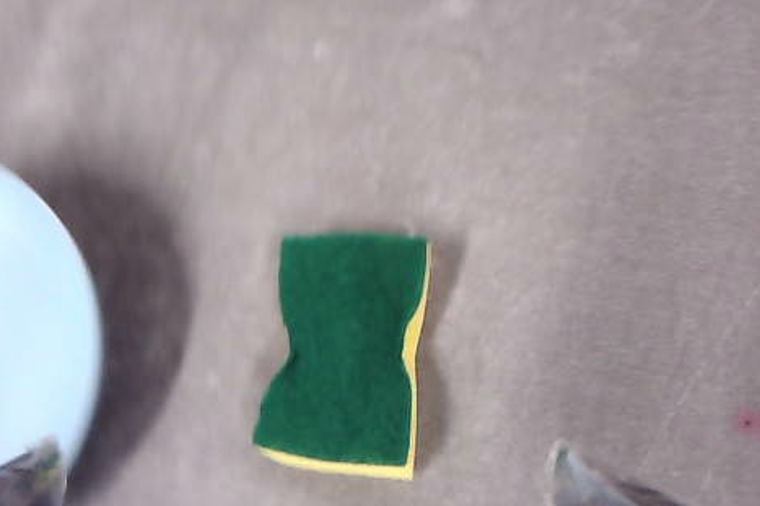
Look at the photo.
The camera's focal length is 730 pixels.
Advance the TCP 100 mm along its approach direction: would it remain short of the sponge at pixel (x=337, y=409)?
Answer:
Yes
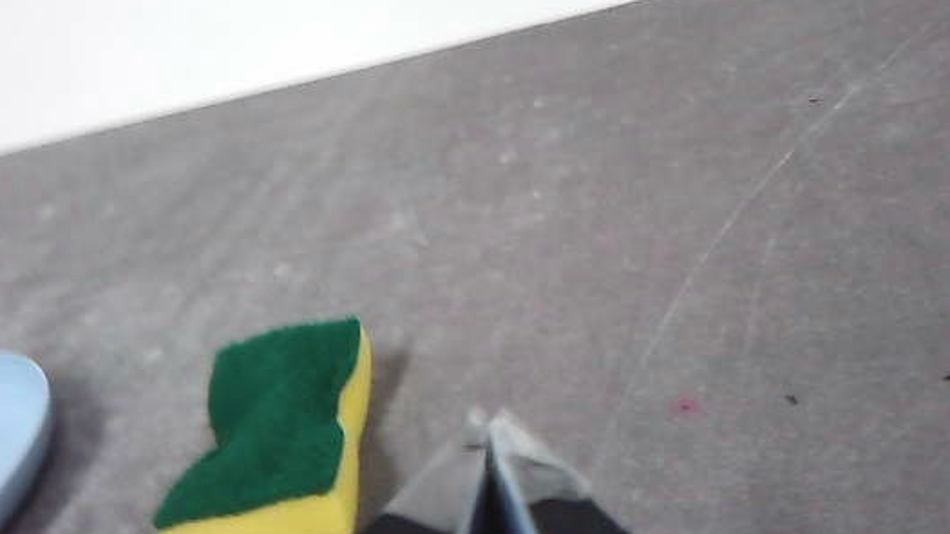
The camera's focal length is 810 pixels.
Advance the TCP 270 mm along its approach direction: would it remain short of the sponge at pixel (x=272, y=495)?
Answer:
No
